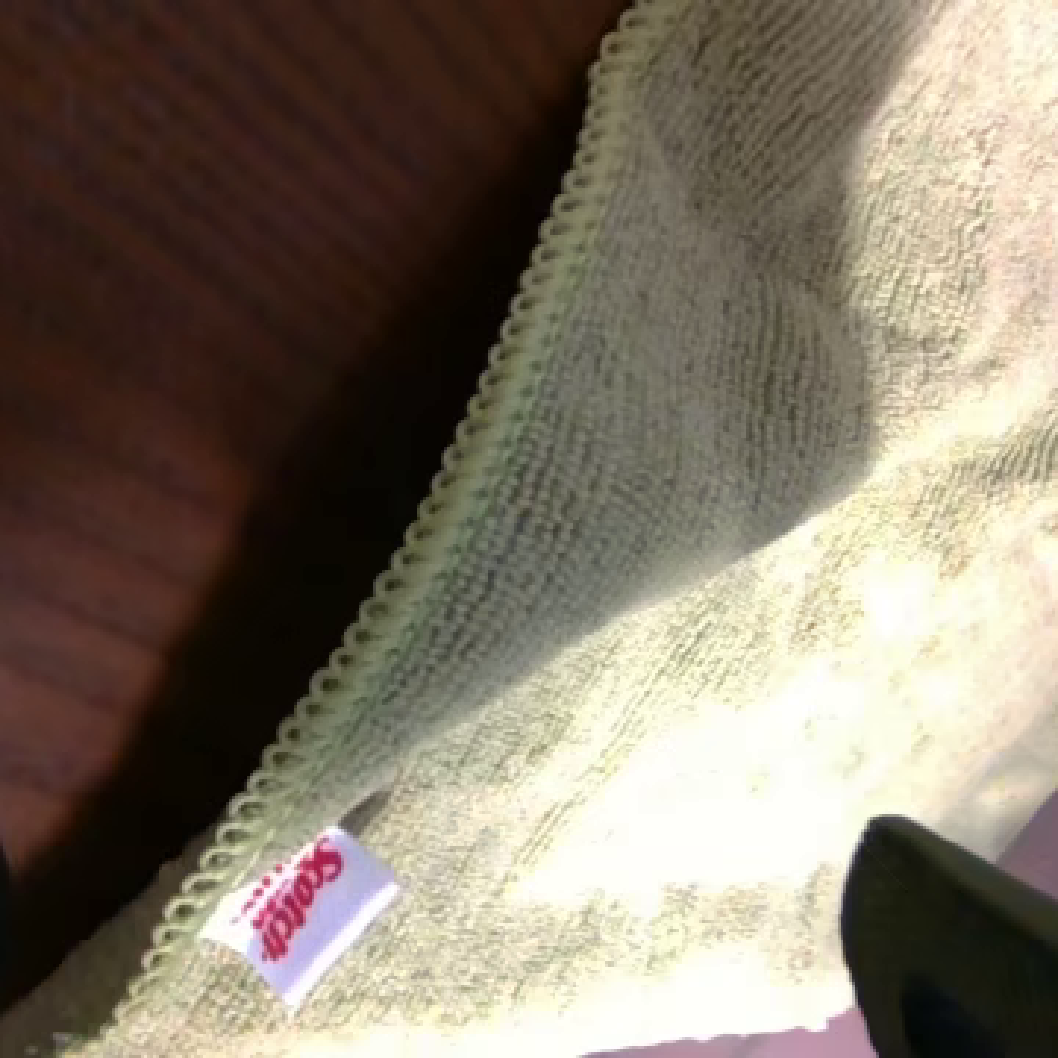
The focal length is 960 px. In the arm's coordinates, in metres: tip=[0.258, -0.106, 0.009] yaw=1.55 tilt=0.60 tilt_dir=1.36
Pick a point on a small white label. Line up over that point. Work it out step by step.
Small white label: pixel (292, 921)
Going straight down, the gripper lands at: (276, 721)
Error right in the picture: about -0.006 m
Error up in the picture: about -0.019 m
Picture right, in the arm's axes = (cos(yaw), sin(yaw)) = (cos(1.55), sin(1.55)) = (0.021, 1.000)
Picture up, in the arm's axes = (-sin(yaw), cos(yaw)) = (-1.000, 0.021)
Move = error right * picture right + error up * picture up = -0.006 * (0.021, 1.000) + (-0.019) * (-1.000, 0.021) = (0.019, -0.006) m
Target = tip + move = (0.258, -0.106) + (0.019, -0.006) = (0.277, -0.112) m
Length of the move = sqrt(0.019^2 + (-0.006)^2) = 0.01992 m
Lined up before the move (within 0.02 m)? 0.01992 < 0.02, so yes
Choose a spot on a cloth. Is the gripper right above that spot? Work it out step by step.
Cloth: pixel (894, 436)
Going straight down, the gripper lands at: (276, 721)
Error right in the picture: about 0.110 m
Error up in the picture: about 0.010 m
Picture right, in the arm's axes = (cos(yaw), sin(yaw)) = (cos(1.55), sin(1.55)) = (0.021, 1.000)
Picture up, in the arm's axes = (-sin(yaw), cos(yaw)) = (-1.000, 0.021)
Move = error right * picture right + error up * picture up = 0.110 * (0.021, 1.000) + 0.010 * (-1.000, 0.021) = (-0.008, 0.110) m
Target = tip + move = (0.258, -0.106) + (-0.008, 0.110) = (0.250, 0.004) m
Length of the move = sqrt((-0.008)^2 + 0.110^2) = 0.110 m
Lined up (within 0.02 m)? 0.110 >= 0.02, so no
